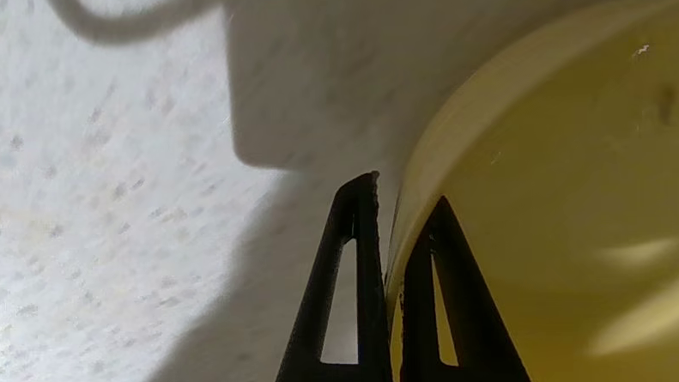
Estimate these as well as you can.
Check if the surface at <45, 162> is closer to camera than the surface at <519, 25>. No
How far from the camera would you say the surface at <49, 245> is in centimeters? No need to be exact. 17
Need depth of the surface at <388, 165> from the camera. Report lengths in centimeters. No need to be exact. 15
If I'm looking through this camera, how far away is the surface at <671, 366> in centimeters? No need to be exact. 16
